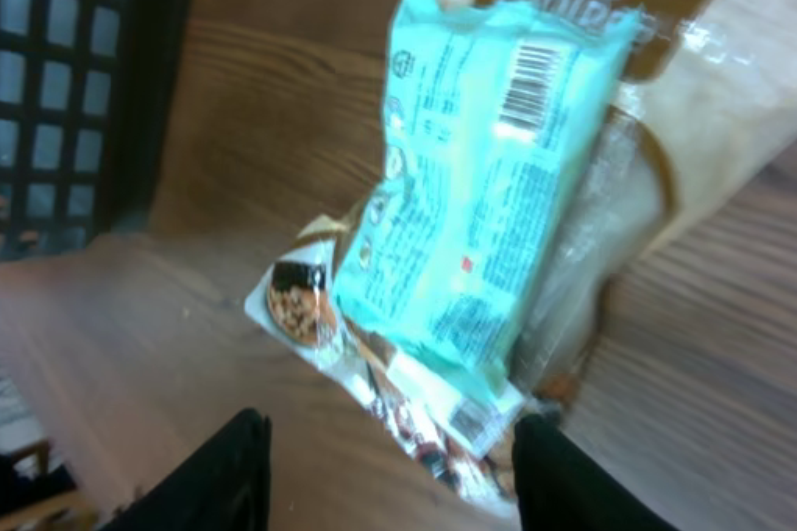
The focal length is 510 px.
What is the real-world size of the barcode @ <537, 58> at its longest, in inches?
0.9 in, roughly.
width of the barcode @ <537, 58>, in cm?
Looks like 1.2 cm.
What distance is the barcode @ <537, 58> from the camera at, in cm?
It's 14.8 cm away.
